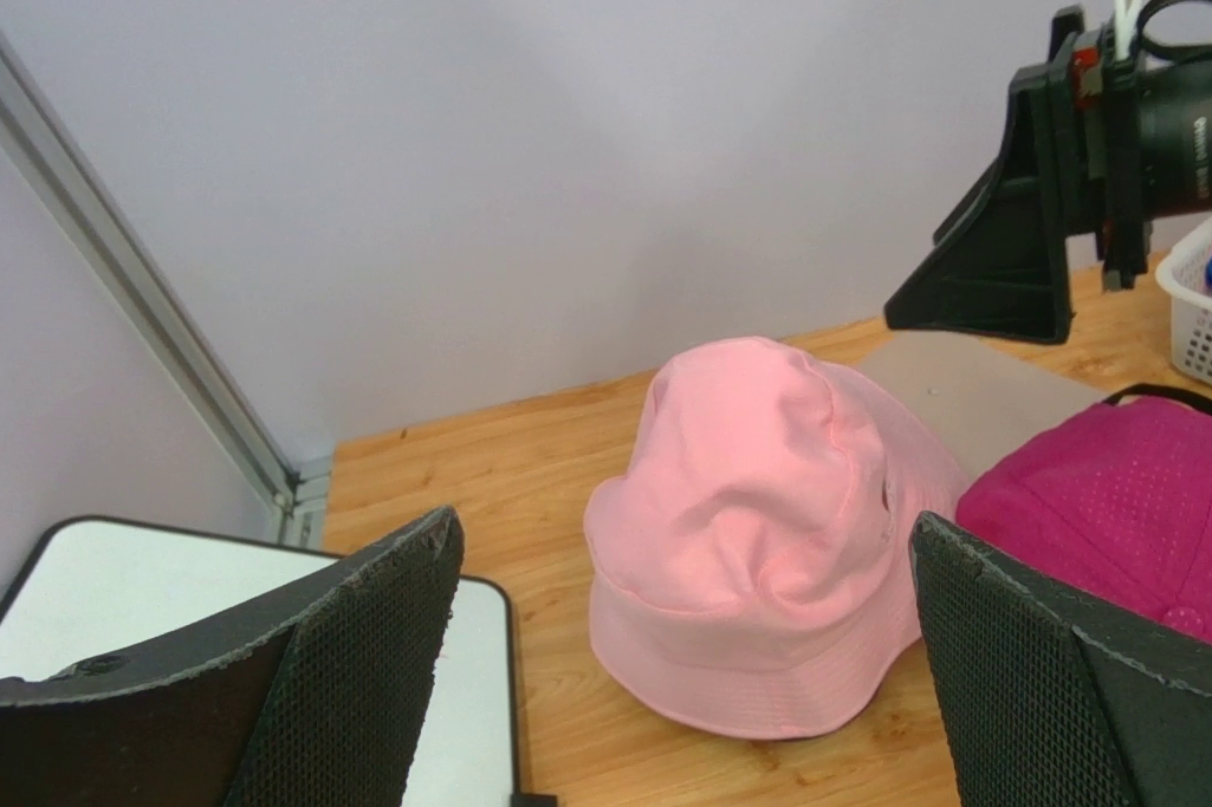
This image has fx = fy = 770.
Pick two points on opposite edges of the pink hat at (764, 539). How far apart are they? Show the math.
Real size ≈ 23.1 cm
Opposite edges: (697, 728), (827, 363)
Apparent size = √((827 - 697)² + (728 - 363)²) = 387 px
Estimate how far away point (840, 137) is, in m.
0.682
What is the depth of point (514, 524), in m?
0.678
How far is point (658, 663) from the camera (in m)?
0.431
